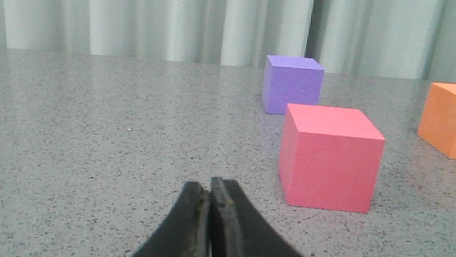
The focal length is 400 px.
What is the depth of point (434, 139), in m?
0.421
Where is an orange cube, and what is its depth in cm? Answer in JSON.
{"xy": [443, 128], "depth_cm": 40.7}
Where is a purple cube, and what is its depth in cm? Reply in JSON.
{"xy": [293, 79], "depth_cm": 46.7}
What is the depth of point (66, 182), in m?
0.304
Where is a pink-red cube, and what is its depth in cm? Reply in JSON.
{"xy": [331, 147], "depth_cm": 27.7}
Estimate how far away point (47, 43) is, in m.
0.711
